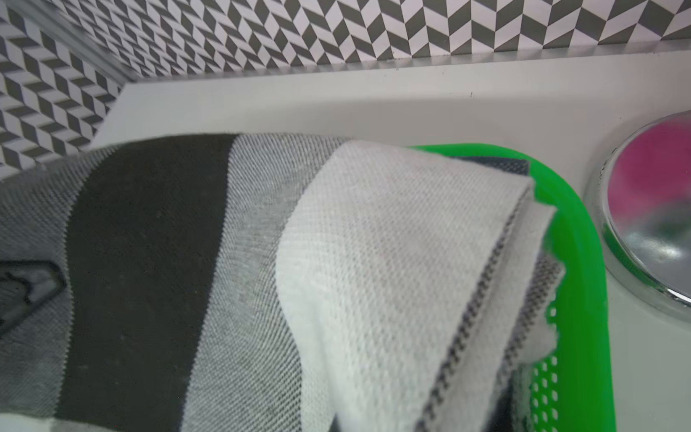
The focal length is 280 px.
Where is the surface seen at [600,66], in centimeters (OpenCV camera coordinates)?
(25.0, -13.7, 27.0)

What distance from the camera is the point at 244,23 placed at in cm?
39.3

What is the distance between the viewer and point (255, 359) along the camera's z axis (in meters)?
0.140

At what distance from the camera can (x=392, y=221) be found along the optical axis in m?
0.086

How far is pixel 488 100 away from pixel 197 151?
284 mm

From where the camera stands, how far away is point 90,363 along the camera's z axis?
0.191 m

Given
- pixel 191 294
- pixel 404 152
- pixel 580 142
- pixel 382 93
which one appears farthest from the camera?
pixel 382 93

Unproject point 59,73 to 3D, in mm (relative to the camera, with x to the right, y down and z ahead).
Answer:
(-523, -243, 535)

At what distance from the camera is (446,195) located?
87 mm

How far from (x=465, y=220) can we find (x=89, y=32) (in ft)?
2.406

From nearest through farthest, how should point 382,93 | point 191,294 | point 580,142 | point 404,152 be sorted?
point 404,152 < point 191,294 < point 580,142 < point 382,93

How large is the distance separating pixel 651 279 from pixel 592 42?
8.76 inches

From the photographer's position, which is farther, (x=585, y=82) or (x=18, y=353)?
(x=585, y=82)

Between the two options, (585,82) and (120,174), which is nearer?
(120,174)

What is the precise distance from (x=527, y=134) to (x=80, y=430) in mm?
417

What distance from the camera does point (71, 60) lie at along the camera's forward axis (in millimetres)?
542

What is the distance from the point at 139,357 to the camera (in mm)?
180

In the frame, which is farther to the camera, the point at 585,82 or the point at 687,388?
the point at 585,82

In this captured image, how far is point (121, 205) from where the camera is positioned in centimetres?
18.6

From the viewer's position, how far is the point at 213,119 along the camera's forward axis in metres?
0.448

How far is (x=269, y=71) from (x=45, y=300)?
15.04 inches

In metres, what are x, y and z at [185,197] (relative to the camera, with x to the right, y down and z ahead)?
(-0.095, -0.010, 0.171)

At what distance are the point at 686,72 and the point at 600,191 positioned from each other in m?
0.142
